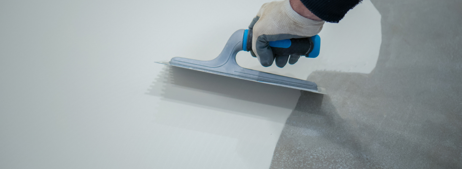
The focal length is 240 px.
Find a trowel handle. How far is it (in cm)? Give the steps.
Location: (288, 45)
Edges: (243, 42), (319, 48)
Size in the image = sqrt((319 - 243)^2 + (48 - 42)^2) = 76 px
Physical size ≈ 11.9 cm
Distance from the camera = focal length * physical size / size in the image = 240 * 11.9 / 76 = 37.6 cm
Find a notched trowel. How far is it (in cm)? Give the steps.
Location: (253, 75)
Edges: (157, 62), (315, 57)
Size in the image = sqrt((315 - 157)^2 + (62 - 57)^2) = 158 px
Physical size ≈ 27.3 cm
Distance from the camera = focal length * physical size / size in the image = 240 * 27.3 / 158 = 41.5 cm
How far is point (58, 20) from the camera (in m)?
0.487
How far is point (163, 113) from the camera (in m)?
0.452
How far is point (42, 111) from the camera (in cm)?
44.1
